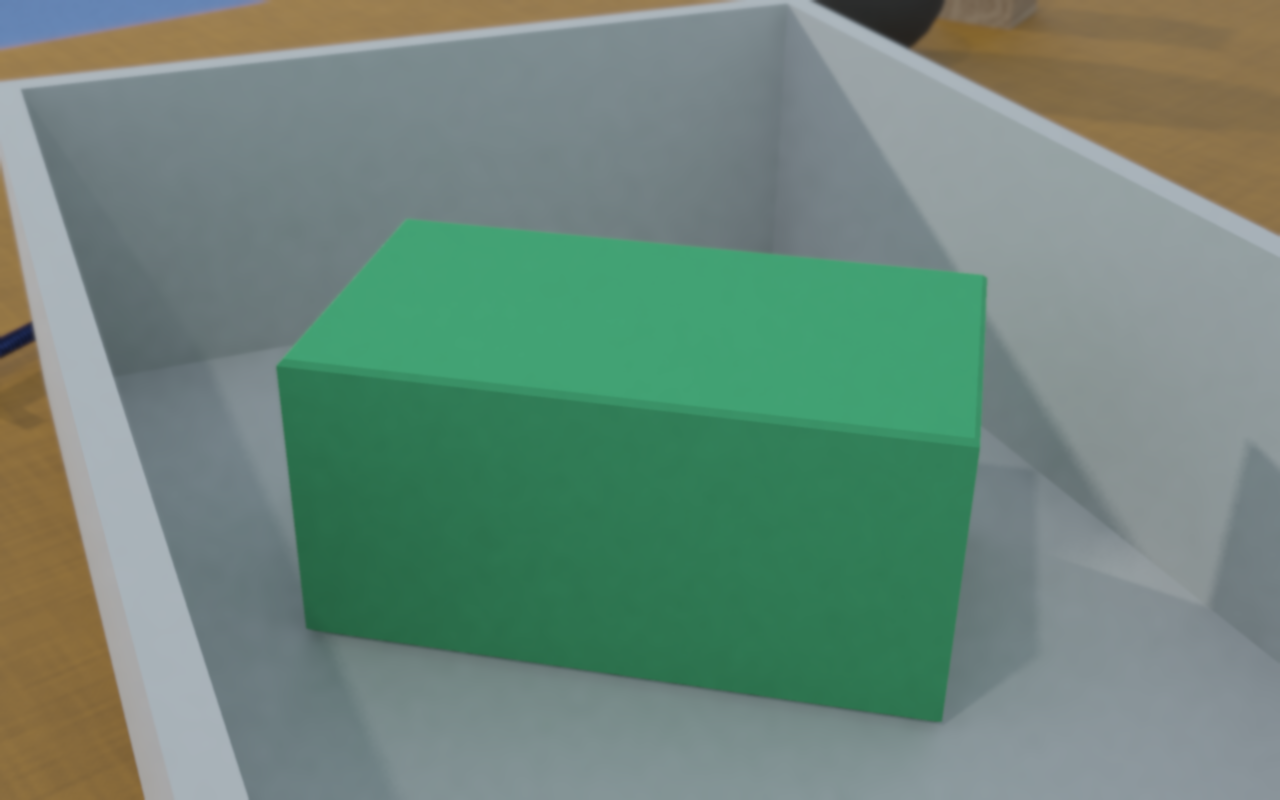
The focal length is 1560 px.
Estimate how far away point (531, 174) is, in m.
0.394
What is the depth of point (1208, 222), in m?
0.279
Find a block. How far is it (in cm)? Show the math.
Position in the image: (643, 461)
Opposite edges: (280, 404), (972, 500)
Span in the image = √((972 - 280)² + (500 - 404)²) = 699 px
Physical span ≈ 11.6 cm
Distance from the camera = focal length · physical span / span in the image = 1560 · 11.6 / 699 = 25.9 cm
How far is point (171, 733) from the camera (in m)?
0.158
